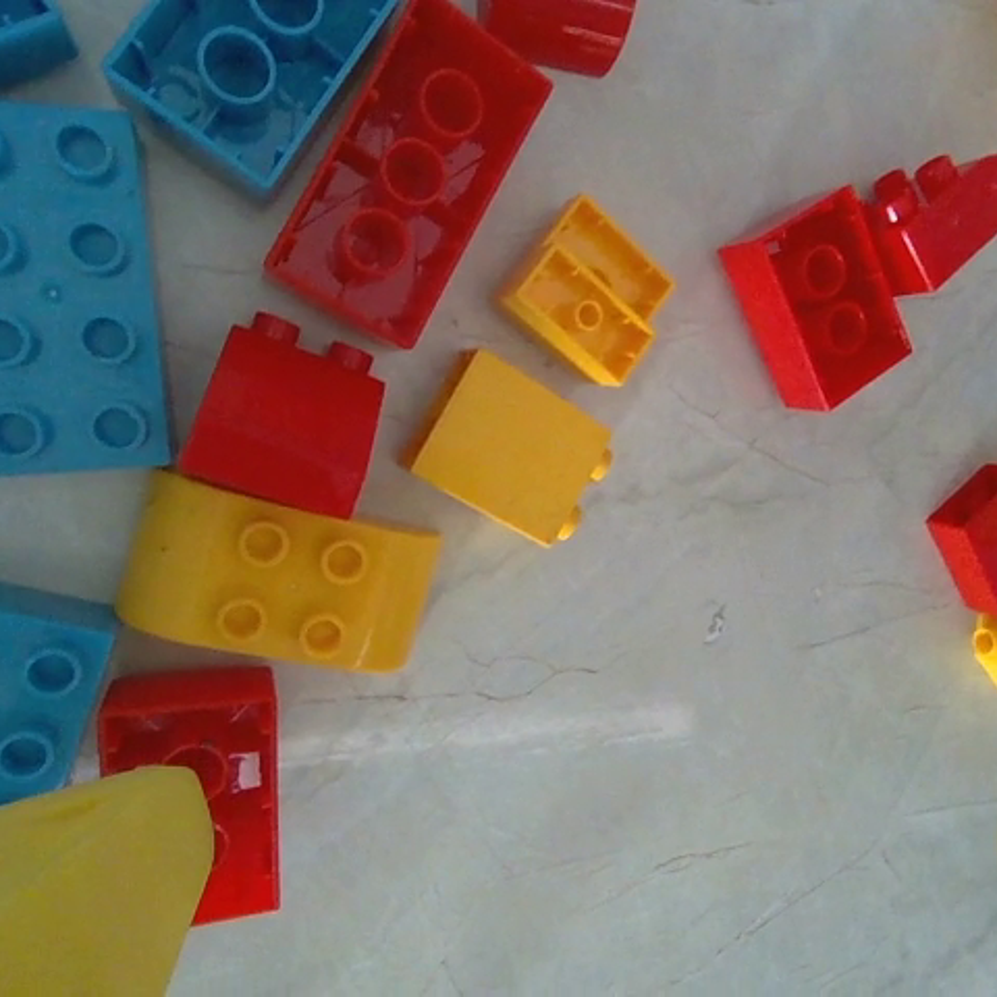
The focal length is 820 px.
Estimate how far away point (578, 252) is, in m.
0.188
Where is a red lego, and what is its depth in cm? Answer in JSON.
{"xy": [372, 239], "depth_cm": 16.4}
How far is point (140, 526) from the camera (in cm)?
16.7
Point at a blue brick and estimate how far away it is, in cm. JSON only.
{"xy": [50, 260], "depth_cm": 14.1}
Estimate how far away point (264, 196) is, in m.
0.157
